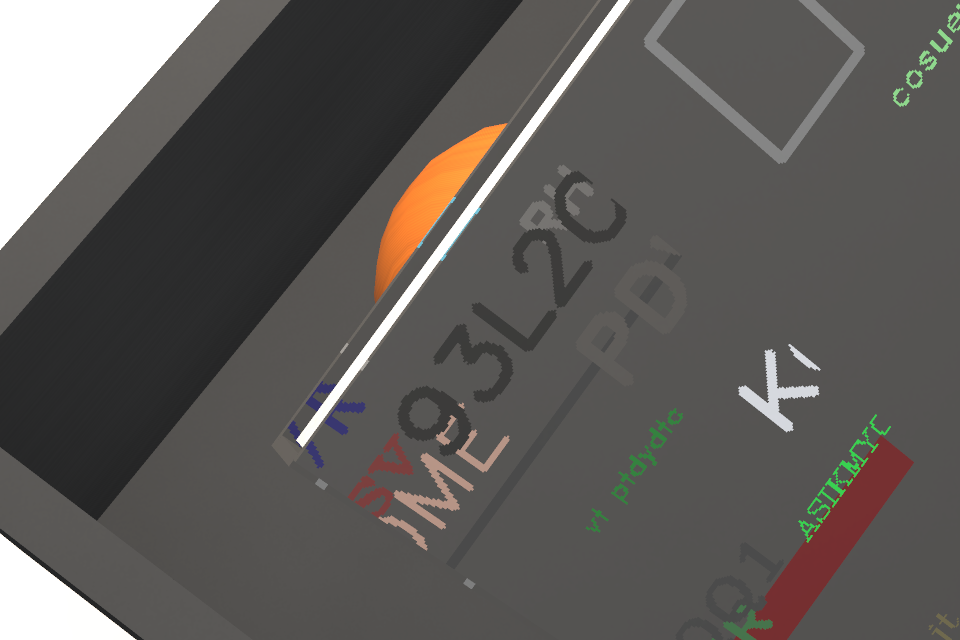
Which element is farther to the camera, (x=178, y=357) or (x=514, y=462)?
(x=178, y=357)

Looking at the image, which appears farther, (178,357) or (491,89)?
(491,89)

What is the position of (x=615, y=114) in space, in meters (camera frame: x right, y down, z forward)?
(0.017, -0.027, 0.231)

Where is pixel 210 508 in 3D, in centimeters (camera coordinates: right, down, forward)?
(-6.5, 4.5, 43.2)

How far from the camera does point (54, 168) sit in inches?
18.29

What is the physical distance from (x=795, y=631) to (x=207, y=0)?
0.931ft

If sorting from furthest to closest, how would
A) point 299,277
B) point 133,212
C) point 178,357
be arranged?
point 299,277 → point 178,357 → point 133,212

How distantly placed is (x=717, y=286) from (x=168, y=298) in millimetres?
173

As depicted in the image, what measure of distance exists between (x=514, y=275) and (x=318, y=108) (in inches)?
6.75

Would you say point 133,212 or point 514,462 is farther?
point 133,212

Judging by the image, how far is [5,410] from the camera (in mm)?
345

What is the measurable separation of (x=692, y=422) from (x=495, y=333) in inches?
1.26

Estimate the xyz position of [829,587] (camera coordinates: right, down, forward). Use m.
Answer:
(0.050, 0.038, 0.257)

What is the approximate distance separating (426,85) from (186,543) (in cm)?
12.7

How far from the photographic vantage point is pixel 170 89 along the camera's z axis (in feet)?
1.112

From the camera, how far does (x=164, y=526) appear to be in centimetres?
43.1

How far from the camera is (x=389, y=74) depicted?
42.0cm

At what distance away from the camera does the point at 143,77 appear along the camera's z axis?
47.3 centimetres

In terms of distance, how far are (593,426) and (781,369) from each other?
0.094ft

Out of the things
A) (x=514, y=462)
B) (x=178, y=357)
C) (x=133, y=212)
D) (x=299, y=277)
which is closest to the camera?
(x=514, y=462)

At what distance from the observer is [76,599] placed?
42.8cm

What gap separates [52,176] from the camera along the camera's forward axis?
464mm

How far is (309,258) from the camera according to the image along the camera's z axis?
451 millimetres
